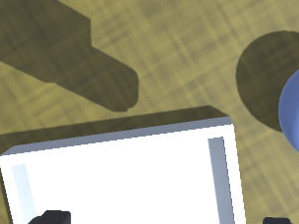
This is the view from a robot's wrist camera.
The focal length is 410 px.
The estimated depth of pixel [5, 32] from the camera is 24.1 cm.
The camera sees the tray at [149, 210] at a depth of 25.3 cm.
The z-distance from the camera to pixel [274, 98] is 23.3 cm.
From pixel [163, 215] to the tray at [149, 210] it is 0.9 cm.
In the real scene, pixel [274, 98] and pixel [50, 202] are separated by 15.0 cm, point to point.
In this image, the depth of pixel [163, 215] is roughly 25.3 cm.
